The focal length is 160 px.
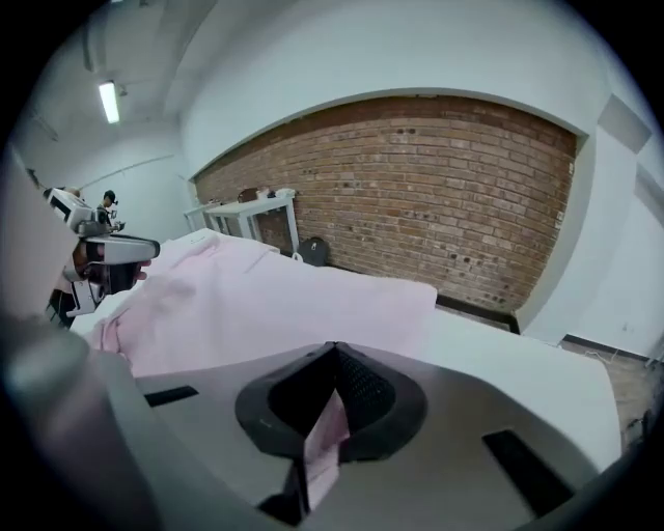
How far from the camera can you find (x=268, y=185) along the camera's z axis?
1517 mm

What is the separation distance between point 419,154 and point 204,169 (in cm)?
347.7

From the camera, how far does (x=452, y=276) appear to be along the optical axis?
38.85 inches

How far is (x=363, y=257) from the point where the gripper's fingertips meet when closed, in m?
1.261

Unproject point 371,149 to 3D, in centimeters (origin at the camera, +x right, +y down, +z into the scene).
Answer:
(23.9, -78.9, 88.4)

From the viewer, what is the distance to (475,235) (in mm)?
789

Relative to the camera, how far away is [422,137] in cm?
69.5

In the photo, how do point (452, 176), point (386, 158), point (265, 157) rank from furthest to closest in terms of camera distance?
point (265, 157)
point (386, 158)
point (452, 176)

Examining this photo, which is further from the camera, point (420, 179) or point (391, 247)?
point (391, 247)

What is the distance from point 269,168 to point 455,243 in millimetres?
1800

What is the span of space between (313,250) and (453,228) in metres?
1.124

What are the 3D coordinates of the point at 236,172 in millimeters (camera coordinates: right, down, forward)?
(-1346, -1293, 1713)

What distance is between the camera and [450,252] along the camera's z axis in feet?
3.042

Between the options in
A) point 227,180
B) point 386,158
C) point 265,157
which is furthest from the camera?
point 227,180

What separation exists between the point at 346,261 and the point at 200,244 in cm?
122.3

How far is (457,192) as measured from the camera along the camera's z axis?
2.448 feet

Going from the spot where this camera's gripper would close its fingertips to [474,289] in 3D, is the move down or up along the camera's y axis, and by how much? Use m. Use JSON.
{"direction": "down", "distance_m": 0.105}

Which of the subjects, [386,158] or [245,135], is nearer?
[386,158]

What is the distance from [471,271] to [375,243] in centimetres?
74.3

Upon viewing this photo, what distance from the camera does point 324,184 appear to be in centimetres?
118.8

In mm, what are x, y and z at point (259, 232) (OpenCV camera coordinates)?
(-1025, -480, 1968)

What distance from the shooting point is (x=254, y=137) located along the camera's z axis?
1.257 meters

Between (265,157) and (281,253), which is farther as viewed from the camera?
(281,253)

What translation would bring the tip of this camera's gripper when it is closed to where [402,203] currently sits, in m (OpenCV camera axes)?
(0.450, -0.487, 0.857)

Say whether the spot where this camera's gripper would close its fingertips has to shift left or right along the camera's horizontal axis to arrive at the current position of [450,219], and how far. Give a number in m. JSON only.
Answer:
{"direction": "right", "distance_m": 0.732}

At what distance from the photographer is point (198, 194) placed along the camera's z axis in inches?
109.94

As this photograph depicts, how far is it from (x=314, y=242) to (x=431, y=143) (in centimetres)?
118.3
